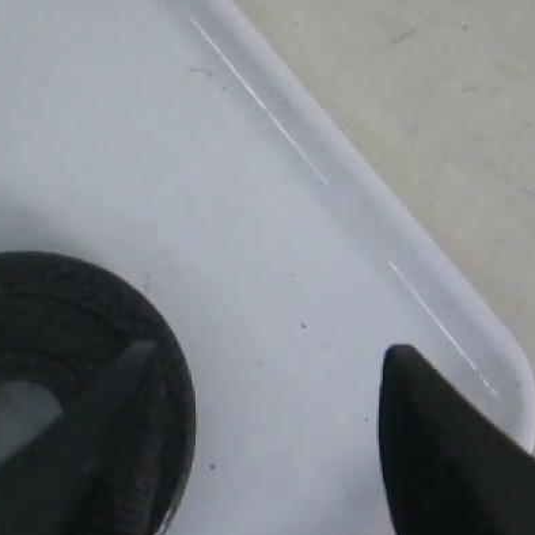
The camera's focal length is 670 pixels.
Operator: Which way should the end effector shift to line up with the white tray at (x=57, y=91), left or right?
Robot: left
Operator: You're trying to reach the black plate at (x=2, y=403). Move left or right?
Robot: left
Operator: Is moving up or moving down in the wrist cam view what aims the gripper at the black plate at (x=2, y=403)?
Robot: down
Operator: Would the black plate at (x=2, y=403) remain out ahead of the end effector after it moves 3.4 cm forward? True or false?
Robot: true
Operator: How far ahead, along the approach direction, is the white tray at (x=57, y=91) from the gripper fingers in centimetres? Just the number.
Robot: 11.2
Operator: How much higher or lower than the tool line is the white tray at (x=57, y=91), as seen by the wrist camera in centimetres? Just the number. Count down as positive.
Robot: -3.3
